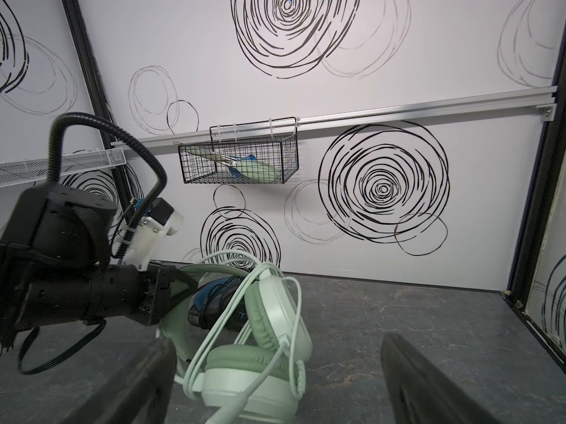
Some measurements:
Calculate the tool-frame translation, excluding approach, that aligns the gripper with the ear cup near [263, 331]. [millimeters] Shift 14mm left and 137mm down.
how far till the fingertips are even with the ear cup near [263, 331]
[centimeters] I'd say 11.1cm.
